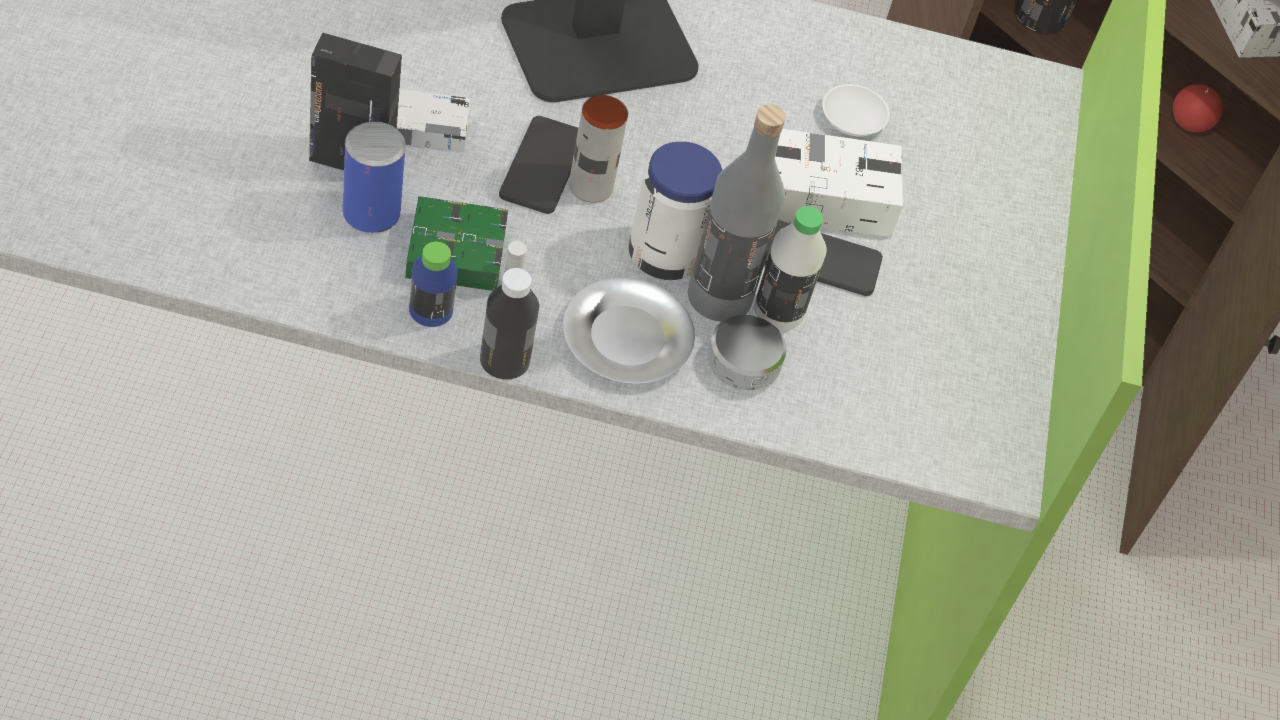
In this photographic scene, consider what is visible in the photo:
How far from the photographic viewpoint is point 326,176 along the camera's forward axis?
2.325 metres

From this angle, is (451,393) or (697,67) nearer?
(697,67)

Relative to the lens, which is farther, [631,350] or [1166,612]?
[1166,612]

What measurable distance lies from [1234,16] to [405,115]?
1333mm

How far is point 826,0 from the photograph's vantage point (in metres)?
3.888

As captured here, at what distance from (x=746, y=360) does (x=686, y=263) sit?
147 millimetres

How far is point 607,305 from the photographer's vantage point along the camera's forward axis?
2263mm

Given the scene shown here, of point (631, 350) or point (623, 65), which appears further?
point (623, 65)

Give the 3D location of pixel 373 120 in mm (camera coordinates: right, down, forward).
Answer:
(-300, -270, 2255)

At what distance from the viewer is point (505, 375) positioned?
2.182 m

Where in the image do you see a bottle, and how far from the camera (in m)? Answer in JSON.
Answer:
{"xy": [792, 271], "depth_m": 2.203}

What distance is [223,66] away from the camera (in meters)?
2.404

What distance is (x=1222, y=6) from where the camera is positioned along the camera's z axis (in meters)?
3.010

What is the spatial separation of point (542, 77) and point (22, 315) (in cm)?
115.2

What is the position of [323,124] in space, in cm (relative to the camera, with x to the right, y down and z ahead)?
(-36.0, -26.8, 227.9)

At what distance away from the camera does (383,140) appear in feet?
7.240

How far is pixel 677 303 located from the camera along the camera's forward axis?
7.443ft

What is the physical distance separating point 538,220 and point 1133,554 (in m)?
1.349
